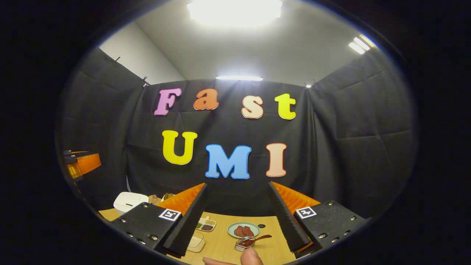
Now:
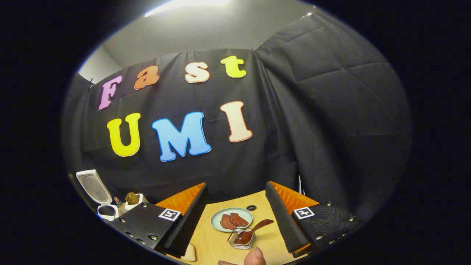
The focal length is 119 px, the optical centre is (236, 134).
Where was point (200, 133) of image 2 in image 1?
[245, 163]
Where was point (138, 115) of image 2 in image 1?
[195, 135]
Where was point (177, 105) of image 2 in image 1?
[231, 135]
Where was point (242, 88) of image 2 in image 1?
[289, 130]
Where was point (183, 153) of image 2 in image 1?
[225, 175]
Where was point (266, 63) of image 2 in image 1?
[315, 108]
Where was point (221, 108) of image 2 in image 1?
[267, 147]
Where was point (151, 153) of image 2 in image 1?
[199, 167]
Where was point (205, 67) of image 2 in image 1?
[260, 103]
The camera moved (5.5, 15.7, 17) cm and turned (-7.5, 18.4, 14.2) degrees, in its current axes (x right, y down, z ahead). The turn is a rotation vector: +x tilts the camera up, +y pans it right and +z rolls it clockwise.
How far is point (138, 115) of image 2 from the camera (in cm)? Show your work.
Match in image 1: (195, 135)
Lens distortion: too large to triangulate
Depth by eye ≈ 58.9 cm
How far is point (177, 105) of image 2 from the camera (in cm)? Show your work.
Match in image 1: (231, 135)
Lens distortion: too large to triangulate
Depth by eye ≈ 69.5 cm
